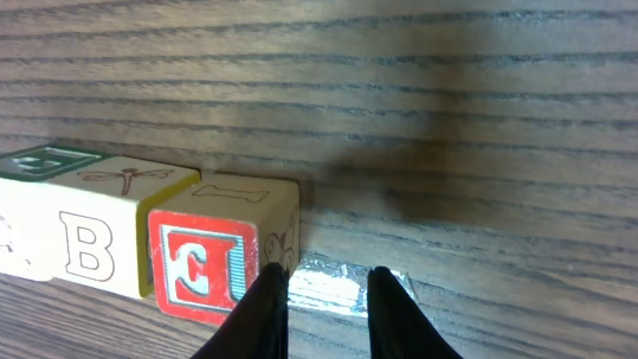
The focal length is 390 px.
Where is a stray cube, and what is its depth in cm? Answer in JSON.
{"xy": [225, 226], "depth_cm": 9.0}
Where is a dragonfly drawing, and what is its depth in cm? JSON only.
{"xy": [90, 175], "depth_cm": 10.9}
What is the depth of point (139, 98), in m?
0.123
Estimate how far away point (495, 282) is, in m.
0.111
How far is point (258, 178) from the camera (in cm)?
11.9
